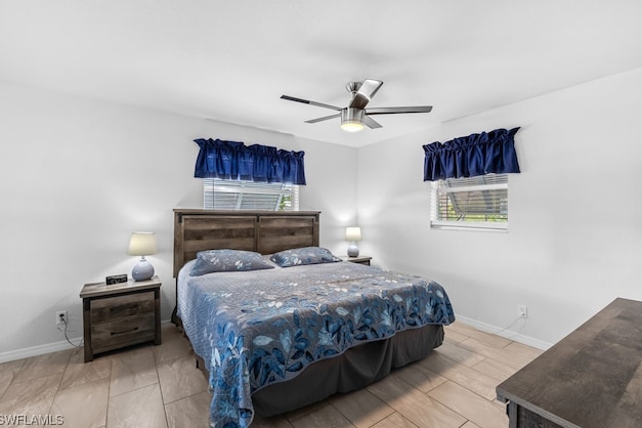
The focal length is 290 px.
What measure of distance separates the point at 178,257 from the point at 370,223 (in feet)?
9.70

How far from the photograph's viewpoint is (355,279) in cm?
277

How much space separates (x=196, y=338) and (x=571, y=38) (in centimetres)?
352

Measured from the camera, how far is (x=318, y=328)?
1.94 meters

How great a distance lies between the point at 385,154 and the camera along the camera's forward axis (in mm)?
4634

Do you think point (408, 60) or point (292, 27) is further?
point (408, 60)

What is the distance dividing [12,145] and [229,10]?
259cm

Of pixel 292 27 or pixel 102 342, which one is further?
pixel 102 342

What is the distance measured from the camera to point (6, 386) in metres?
2.23

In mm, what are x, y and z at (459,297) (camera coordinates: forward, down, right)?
(3629, 1049, 1734)

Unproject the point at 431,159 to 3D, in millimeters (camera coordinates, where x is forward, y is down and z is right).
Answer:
(3836, -728, 1468)

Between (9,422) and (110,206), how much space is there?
1.93 metres

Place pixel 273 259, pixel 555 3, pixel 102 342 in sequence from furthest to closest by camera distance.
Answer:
pixel 273 259 → pixel 102 342 → pixel 555 3

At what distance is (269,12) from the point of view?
1750 millimetres

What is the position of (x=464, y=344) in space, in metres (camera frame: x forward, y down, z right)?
(3.00, 1.35, 1.48)

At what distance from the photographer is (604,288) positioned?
2.57 metres

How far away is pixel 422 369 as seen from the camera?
2.51 meters

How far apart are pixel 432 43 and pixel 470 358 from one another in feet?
8.89

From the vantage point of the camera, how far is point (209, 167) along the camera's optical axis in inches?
144

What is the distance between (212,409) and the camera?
1.59 meters

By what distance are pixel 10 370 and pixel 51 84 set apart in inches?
101

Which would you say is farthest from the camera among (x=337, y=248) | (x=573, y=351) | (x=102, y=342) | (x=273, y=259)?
(x=337, y=248)
